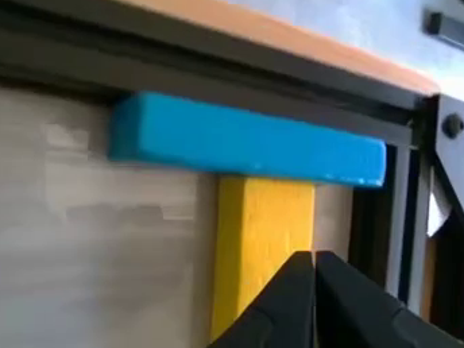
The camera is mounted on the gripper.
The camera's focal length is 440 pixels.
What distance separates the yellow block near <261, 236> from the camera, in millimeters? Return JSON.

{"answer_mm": 129}

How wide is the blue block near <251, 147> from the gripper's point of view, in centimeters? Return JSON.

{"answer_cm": 1.7}

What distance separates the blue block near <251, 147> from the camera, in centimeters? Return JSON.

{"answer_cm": 11.8}

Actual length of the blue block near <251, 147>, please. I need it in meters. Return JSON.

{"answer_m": 0.085}

